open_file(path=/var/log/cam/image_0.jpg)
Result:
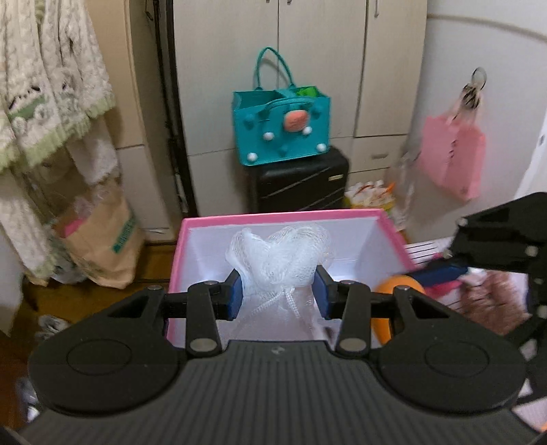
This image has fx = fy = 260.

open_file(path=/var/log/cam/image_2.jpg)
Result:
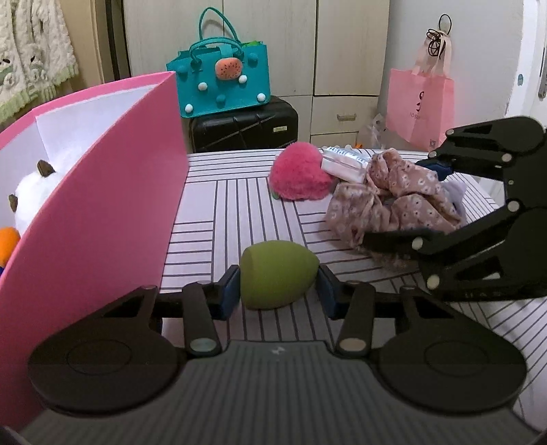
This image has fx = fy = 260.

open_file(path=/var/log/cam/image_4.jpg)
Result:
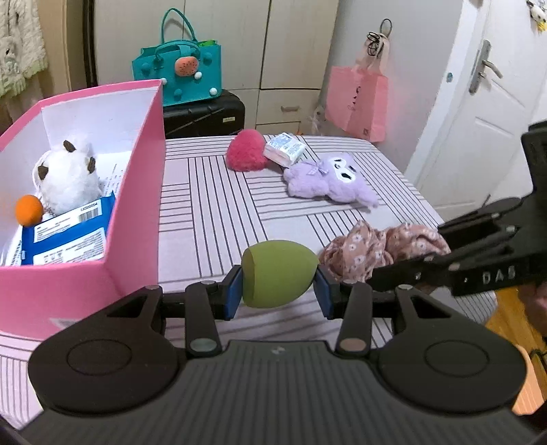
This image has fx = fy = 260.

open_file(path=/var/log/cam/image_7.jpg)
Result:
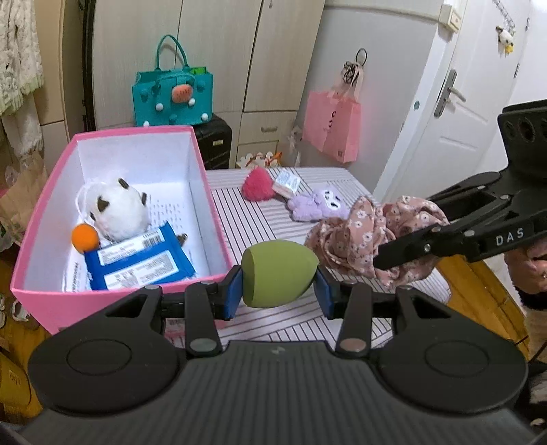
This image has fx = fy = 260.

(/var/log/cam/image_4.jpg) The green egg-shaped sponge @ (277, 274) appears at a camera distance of 0.133 metres.
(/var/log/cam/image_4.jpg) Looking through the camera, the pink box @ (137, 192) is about 0.159 metres away.
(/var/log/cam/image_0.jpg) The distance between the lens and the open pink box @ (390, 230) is 0.236 metres.
